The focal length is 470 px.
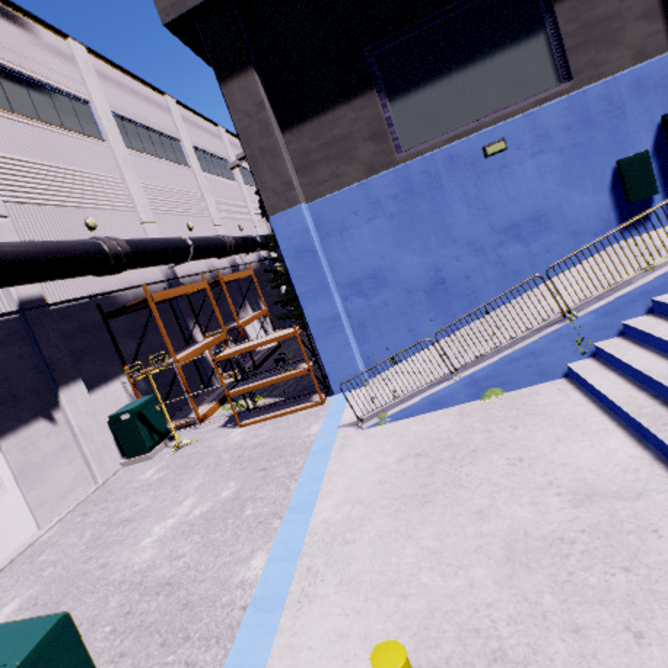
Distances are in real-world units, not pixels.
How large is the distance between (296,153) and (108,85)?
43.5ft

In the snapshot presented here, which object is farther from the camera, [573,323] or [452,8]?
[452,8]

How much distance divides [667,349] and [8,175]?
1566 centimetres

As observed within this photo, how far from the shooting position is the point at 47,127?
14761 millimetres

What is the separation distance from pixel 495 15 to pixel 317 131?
4.60 meters

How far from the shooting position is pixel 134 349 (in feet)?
51.2

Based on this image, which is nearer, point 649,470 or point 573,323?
point 649,470

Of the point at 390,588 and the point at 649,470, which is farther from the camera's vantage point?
the point at 649,470

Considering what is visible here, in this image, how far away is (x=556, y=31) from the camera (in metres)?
10.9

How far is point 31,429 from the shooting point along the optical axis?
10615 millimetres

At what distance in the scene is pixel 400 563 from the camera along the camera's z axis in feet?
17.6

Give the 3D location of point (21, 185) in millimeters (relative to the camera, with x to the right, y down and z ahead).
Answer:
(-9122, -4307, 12794)

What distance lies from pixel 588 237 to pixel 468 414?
233 inches

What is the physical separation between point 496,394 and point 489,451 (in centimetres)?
193

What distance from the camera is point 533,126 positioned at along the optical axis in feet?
37.2

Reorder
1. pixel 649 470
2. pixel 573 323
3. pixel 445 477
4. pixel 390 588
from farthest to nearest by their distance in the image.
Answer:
pixel 573 323, pixel 445 477, pixel 649 470, pixel 390 588

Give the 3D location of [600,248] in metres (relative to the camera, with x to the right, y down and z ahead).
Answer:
(6.16, -1.99, 11.70)

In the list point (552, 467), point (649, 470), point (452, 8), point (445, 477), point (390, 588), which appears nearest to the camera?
point (390, 588)

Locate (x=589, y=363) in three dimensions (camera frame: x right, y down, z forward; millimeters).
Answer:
(4363, 527, 8553)

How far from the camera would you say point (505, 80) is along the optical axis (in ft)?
37.1

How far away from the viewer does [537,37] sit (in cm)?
1106

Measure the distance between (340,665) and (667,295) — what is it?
773 centimetres

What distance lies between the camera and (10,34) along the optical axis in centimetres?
1444
